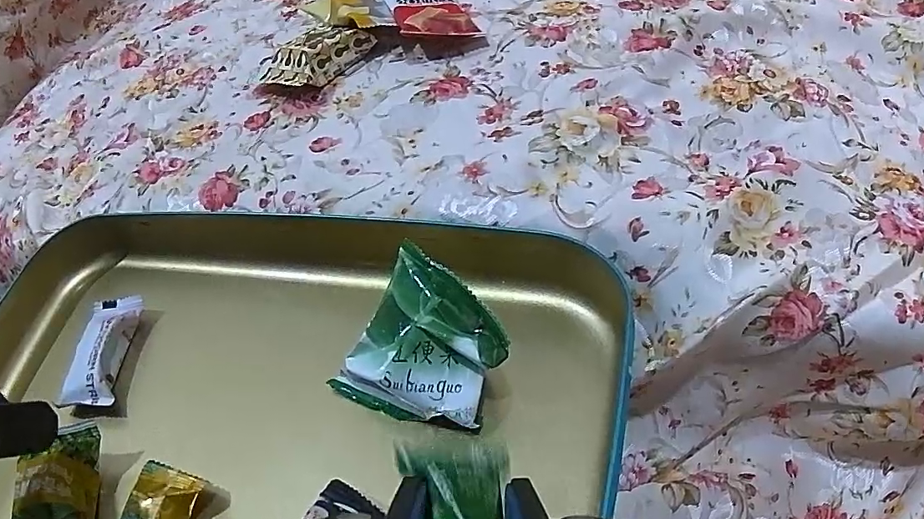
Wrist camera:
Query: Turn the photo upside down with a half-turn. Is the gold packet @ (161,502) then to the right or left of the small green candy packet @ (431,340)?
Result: right
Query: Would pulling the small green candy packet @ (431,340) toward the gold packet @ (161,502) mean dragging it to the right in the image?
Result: no
